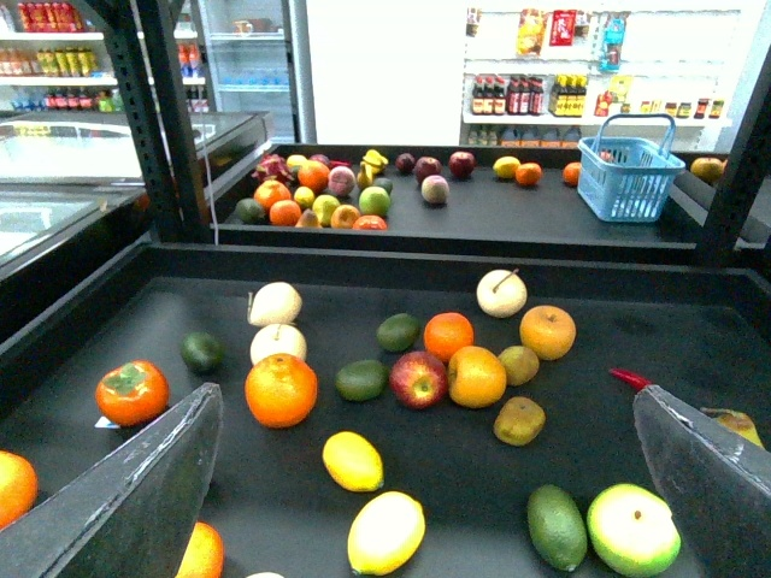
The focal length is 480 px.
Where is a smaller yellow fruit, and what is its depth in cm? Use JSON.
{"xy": [352, 460], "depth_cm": 56.7}
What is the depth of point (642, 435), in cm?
9.9
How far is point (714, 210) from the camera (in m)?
0.919
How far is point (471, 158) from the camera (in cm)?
166.3
